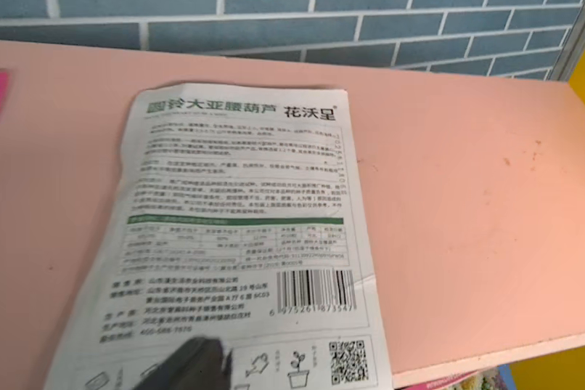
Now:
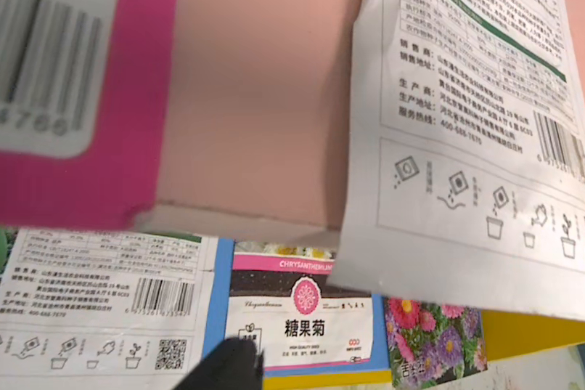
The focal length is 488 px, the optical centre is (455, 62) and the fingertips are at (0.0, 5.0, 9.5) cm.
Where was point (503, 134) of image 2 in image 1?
[227, 310]
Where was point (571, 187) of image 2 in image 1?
[315, 322]
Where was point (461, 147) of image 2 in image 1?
[162, 342]
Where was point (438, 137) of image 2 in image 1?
[134, 346]
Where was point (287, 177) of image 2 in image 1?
out of view
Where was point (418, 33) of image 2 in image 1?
[133, 270]
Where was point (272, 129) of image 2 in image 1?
out of view
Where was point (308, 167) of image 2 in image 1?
out of view
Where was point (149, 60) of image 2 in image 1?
out of view
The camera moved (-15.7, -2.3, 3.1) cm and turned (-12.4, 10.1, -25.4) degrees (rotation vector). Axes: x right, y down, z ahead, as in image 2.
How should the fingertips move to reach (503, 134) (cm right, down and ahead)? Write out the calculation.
In image 1: (227, 310)
Lens distortion: small
Corrected for the turn = (227, 310) rotated by (12.4, -10.1, 25.4) degrees = (63, 69)
Disparity in x = 63 - 503 = -440 px
Pixels from centre = 63 - 455 = -392 px
Depth = (focal length * move right - pixels from centre * move ahead) / disparity = (488 * (-15.7) - (-392) * 3.1) / (-440) = (-7661.6 - (-1215.2)) / (-440) = -6446.4 / (-440) = 14.7 cm
Right of the camera: about 1.4 cm
Down from the camera: about 2.0 cm
From the fingertips = (right, down, depth) - fingertips = (1.4, 2.0, 14.7) - (0.0, 5.0, 9.5) = (1.4, -3.0, 5.2) cm
Between the fingers? no
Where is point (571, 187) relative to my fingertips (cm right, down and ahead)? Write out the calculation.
In image 1: (315, 322)
Lens distortion: small
Corrected for the turn = (315, 322) rotated by (12.4, -10.1, 25.4) degrees = (153, 115)
Disparity in x = 153 - 571 = -418 px
Pixels from centre = 153 - 455 = -302 px
Depth = (focal length * move right - pixels from centre * move ahead) / disparity = (488 * (-15.7) - (-302) * 3.1) / (-418) = (-7661.6 - (-936.2)) / (-418) = -6725.4 / (-418) = 16.1 cm
Right of the camera: about 3.8 cm
Down from the camera: about 3.8 cm
From the fingertips = (right, down, depth) - fingertips = (3.8, 3.8, 16.1) - (0.0, 5.0, 9.5) = (3.8, -1.2, 6.6) cm
Between the fingers? no
